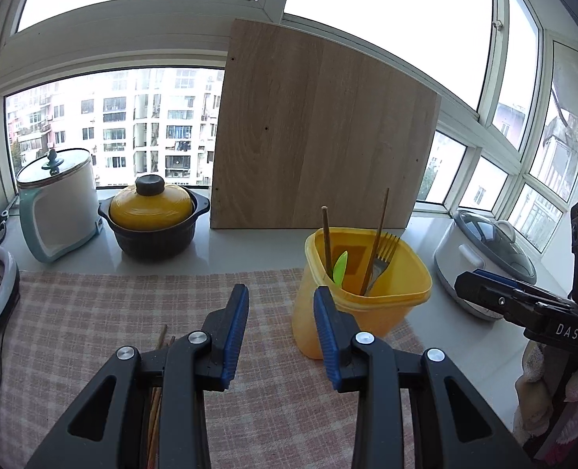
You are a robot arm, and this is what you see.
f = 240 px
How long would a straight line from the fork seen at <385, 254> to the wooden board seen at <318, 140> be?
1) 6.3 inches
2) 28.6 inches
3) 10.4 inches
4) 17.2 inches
3
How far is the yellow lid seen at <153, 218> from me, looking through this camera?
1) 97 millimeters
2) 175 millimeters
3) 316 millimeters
3
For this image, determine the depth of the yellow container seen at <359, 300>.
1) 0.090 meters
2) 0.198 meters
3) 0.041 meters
2
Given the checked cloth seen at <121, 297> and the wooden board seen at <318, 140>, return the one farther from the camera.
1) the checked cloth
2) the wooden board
2
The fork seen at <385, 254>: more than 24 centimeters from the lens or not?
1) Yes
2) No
1
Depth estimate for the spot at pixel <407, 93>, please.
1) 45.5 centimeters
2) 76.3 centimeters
1
